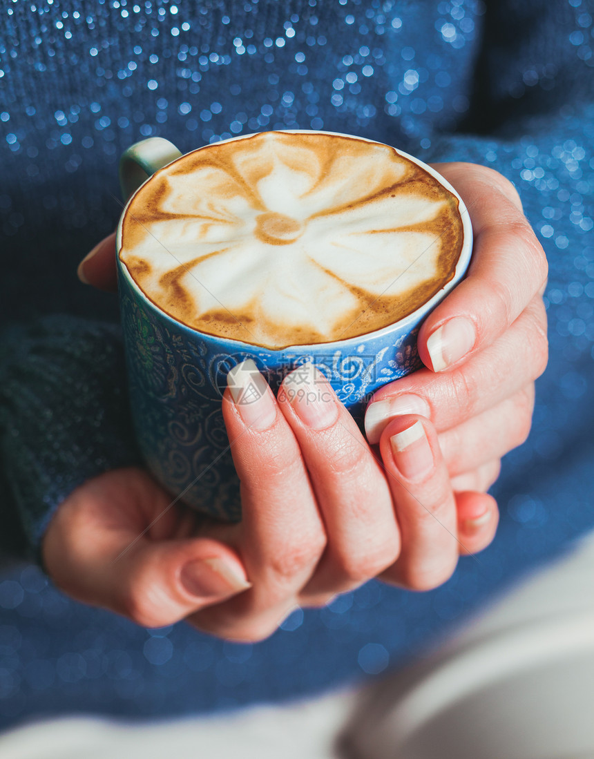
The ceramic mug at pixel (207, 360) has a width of 8.6 cm.
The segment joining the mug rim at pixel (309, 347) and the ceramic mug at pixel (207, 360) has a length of 2.5 cm.
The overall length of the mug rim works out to 8.2 cm.
